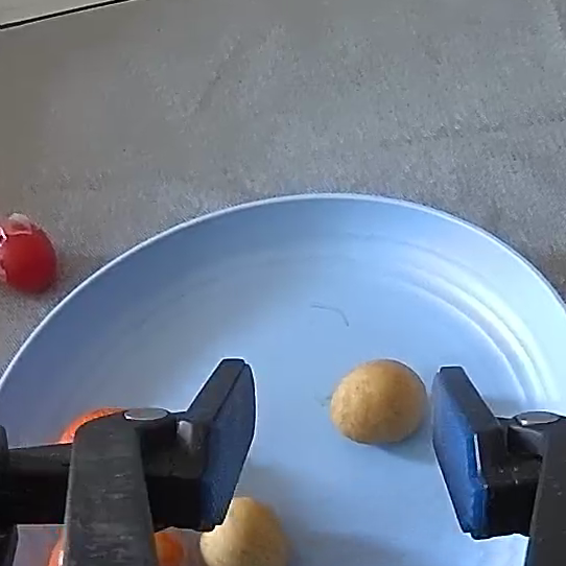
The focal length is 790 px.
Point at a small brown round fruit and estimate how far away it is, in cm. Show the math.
Location: (377, 404)
Edges: (378, 359), (378, 444)
Span in the image = 444 - 359 = 85 px
True span ≈ 2.6 cm
Depth = focal length · true span / span in the image = 790 · 2.6 / 85 = 24.2 cm
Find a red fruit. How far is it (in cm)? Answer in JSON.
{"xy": [17, 254], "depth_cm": 31.3}
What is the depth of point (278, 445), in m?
0.244
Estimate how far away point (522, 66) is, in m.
0.377
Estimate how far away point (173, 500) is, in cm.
9.4
